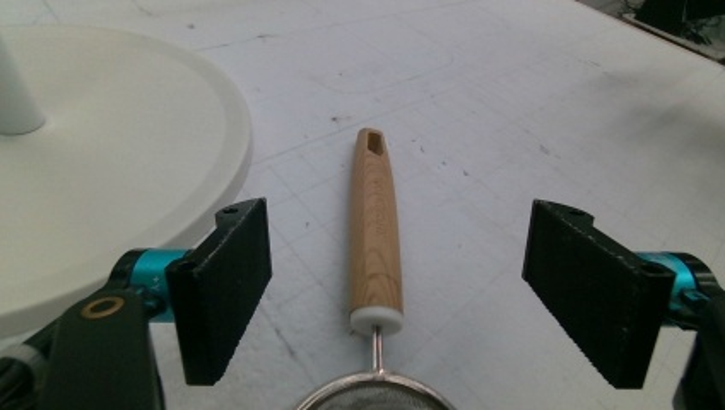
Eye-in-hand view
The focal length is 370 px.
With y measured upward from the image's bottom edge, is the y of the handle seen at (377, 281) greater than the y of the strainer?
(A) no
(B) yes

B

Suppose the picture is drawn on a screen starting at its bottom row. Which shows up first, the strainer or the handle?
(A) the handle
(B) the strainer

B

